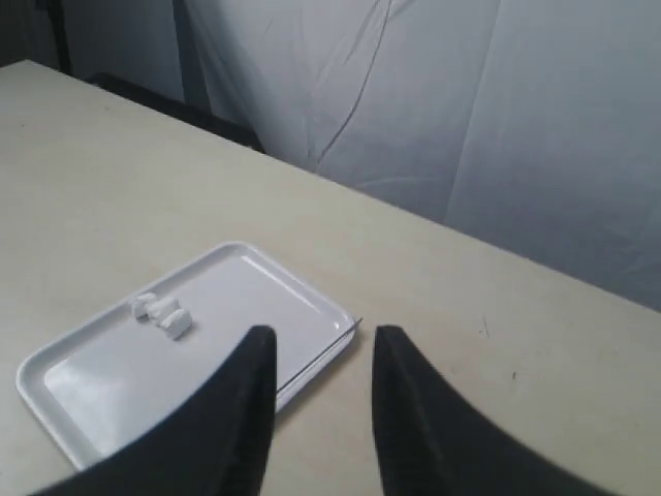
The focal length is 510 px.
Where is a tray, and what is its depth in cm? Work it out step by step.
Pixel: (101, 384)
Edge pixels: (51, 436), (315, 291)
Apparent size = sqrt((315 - 51)^2 + (436 - 291)^2) = 301 px
Actual size: about 26.5 cm
Depth = focal length * actual size / apparent size = 510 * 26.5 / 301 = 44.9 cm
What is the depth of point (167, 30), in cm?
111.4
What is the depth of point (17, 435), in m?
0.41
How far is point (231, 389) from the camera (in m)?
0.09
